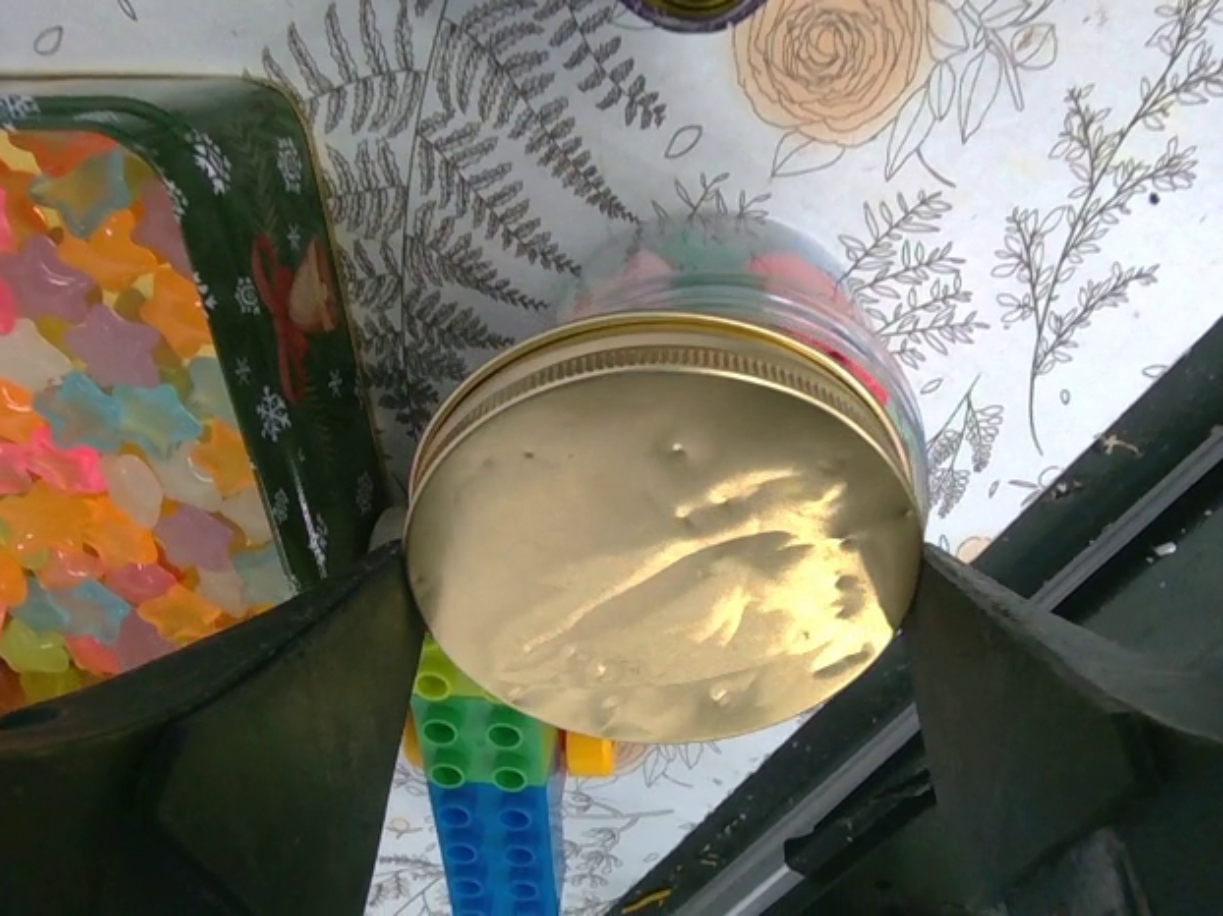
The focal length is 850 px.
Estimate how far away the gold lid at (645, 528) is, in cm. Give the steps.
Real size: about 7.6 cm
Endpoints: (407, 528), (921, 528)
Size in pixels = 921 - 407 = 514 px
Depth = focal length * real size / size in pixels = 850 * 7.6 / 514 = 12.6 cm
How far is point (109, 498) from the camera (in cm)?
22.3
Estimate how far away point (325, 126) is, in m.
0.18
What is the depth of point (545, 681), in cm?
14.0
